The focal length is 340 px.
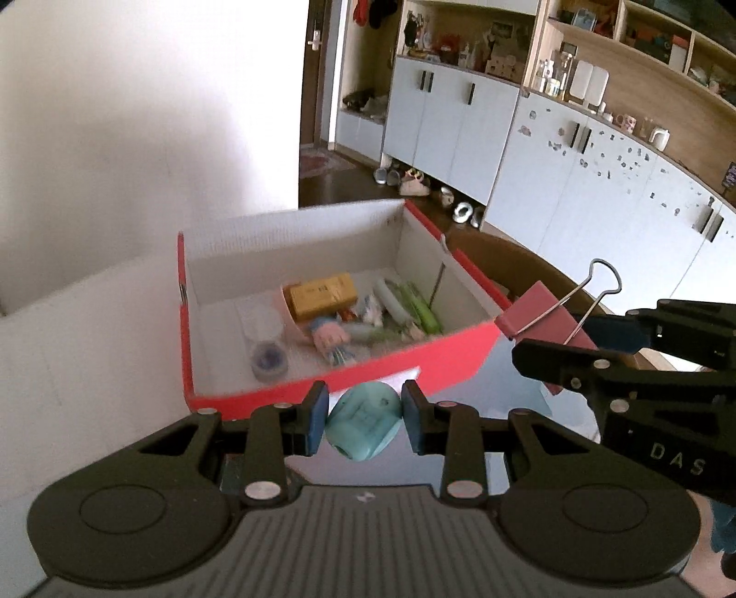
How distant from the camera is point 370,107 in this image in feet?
8.000

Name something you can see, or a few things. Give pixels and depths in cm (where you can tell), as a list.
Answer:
- yellow carton (320,294): 36.5 cm
- red cardboard box (307,378)

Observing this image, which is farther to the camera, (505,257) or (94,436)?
(505,257)

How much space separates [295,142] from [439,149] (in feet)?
4.096

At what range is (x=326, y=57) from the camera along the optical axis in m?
2.331

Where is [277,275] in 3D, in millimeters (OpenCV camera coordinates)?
(-106, -39, 410)

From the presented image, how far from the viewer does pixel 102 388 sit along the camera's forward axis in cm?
28.7

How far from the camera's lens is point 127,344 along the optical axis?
33.3 cm

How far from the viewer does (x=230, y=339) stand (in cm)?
35.9

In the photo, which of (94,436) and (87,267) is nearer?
(94,436)

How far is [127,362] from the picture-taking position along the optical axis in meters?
0.318

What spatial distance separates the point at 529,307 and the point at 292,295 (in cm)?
25.9

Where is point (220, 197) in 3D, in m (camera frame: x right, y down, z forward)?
(-0.519, -0.396, 1.119)

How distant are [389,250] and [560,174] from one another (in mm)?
1578

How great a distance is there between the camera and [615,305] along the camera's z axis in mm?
1526

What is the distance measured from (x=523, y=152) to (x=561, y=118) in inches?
12.56

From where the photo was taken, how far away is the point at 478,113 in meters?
1.721

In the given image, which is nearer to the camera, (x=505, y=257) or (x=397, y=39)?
(x=505, y=257)
